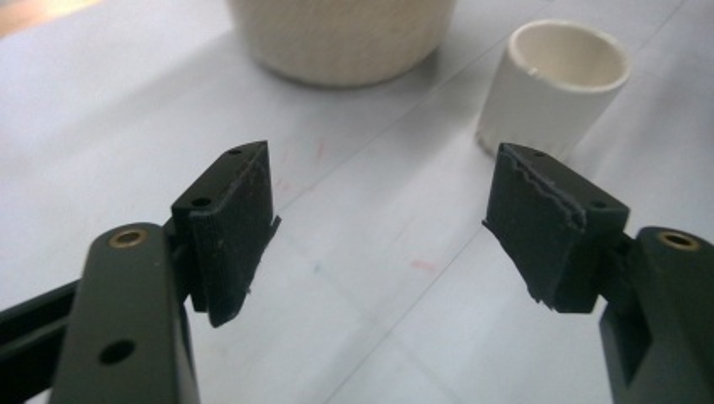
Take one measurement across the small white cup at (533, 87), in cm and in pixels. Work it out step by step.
Actual span ≈ 5.6 cm
Edge pixels: (497, 74), (599, 112)
Span in pixels = √((599 - 497)² + (112 - 74)²) = 109 px
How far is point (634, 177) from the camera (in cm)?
23.7
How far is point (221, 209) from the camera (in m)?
0.078
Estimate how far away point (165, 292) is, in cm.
6.1
